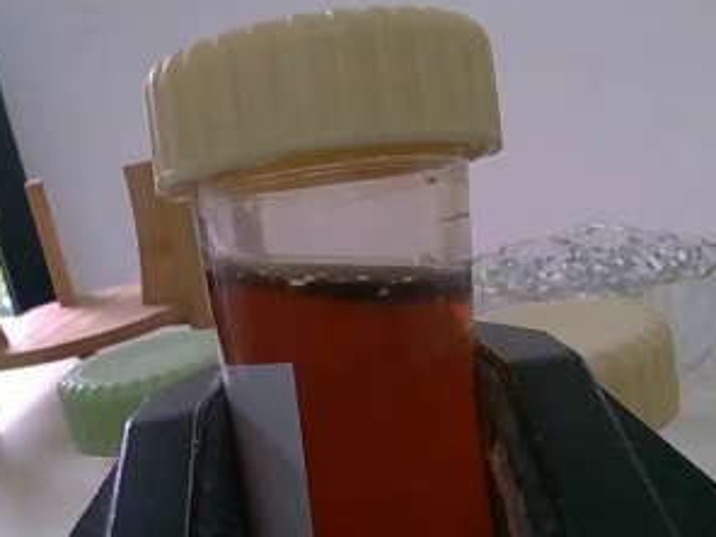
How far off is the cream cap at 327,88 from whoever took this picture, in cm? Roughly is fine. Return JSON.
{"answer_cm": 8}
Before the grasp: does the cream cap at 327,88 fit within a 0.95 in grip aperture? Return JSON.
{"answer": true}
